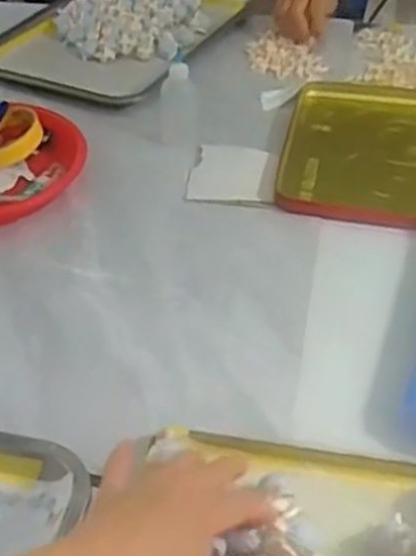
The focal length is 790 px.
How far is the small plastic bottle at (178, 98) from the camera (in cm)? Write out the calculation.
Opposite edges: (178, 53), (178, 144)
Physical size ≈ 9.6 cm
Size in pixels = 144 − 53 = 91 px
Distance from the camera = focal length × physical size / size in pixels = 790 × 9.6 / 91 = 83.3 cm
